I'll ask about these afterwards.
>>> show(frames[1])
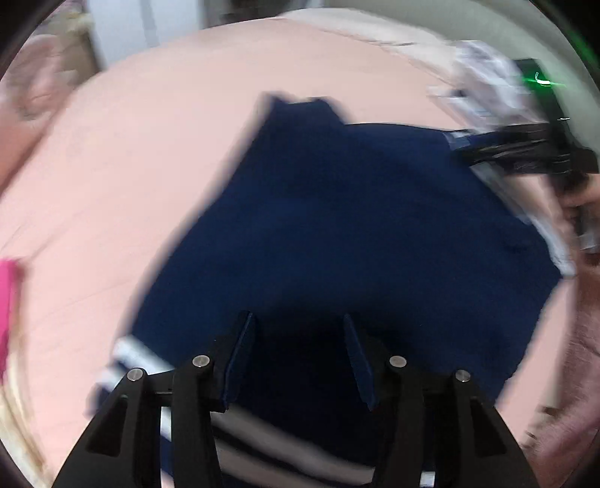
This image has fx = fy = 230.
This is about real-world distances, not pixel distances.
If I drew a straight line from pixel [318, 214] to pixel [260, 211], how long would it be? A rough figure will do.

Approx. 4 cm

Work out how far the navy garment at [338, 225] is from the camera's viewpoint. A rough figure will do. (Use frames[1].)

Approx. 14 cm

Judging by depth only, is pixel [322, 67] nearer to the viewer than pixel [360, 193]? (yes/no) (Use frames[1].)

No

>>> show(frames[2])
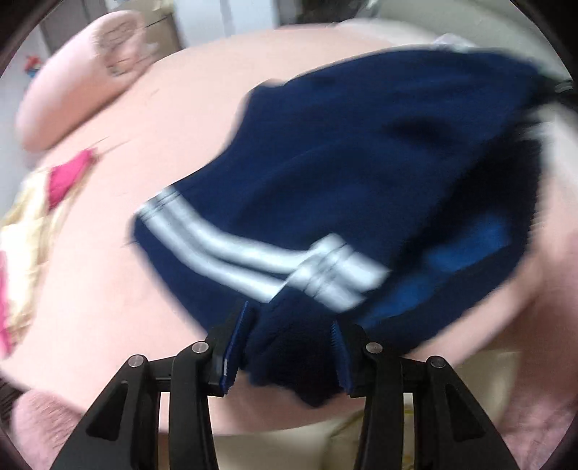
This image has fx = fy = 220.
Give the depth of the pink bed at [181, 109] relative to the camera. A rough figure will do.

Approx. 31 cm

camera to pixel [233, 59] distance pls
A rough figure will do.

Approx. 43 cm

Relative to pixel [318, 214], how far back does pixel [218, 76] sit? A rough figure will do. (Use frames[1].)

Approx. 11 cm

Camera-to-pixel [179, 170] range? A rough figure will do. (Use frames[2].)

Approx. 23 cm

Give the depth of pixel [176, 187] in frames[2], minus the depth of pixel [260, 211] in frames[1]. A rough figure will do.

6 cm

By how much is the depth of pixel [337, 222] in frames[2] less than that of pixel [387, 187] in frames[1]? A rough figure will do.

2 cm

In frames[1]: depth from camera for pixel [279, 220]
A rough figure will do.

Approx. 14 cm

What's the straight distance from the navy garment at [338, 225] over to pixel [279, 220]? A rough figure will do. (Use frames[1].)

Approx. 4 cm

